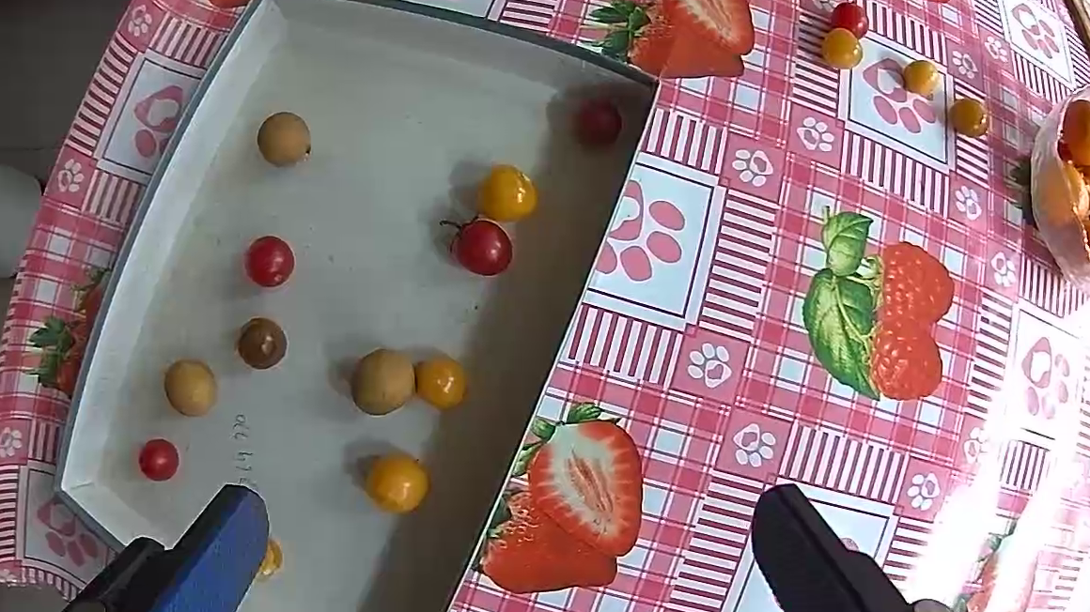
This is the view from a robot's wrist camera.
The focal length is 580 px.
Operator: Is the brown-yellow round fruit at x=382, y=387 too wide to fit between gripper fingers opened all the way to 0.44 inches? Return a boolean.
Robot: true
Operator: To bring the red cherry tomato at x=268, y=259 over to the white tray at x=409, y=99, does the robot need to move it down or up in the image?
Robot: up
Operator: Imagine sliding the red cherry tomato at x=268, y=259 to where the brown-yellow round fruit at x=382, y=387 is: how far left/right, up/down and forward/back does it go, by the camera's axes? Report lengths in inches.
Robot: 2.2 inches to the right; 2.1 inches down; 0.6 inches back
